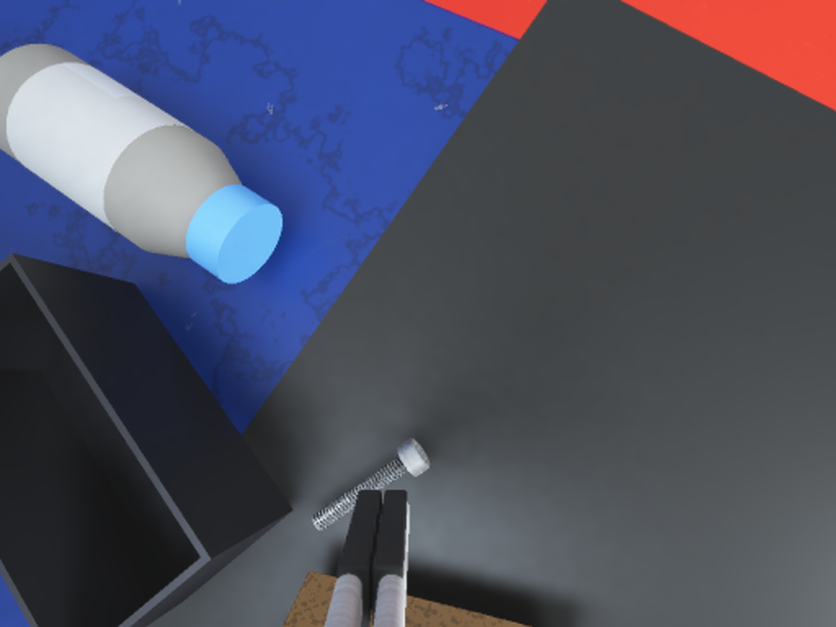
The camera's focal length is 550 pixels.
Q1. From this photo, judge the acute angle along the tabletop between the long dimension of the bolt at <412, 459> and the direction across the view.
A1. approximately 34°

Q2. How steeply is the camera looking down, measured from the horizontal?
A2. approximately 78°

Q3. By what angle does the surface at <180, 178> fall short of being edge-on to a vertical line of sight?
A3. approximately 60°

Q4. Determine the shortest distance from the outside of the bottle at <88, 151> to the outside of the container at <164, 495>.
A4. approximately 0.017 metres

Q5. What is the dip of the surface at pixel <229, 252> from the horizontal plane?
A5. approximately 89°

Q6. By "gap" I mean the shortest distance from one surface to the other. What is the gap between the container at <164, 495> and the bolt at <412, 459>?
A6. approximately 0.009 metres

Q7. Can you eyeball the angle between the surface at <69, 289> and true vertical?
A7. approximately 0°

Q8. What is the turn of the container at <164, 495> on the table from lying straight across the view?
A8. approximately 51°

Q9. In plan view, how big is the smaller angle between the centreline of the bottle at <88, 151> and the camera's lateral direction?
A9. approximately 34°

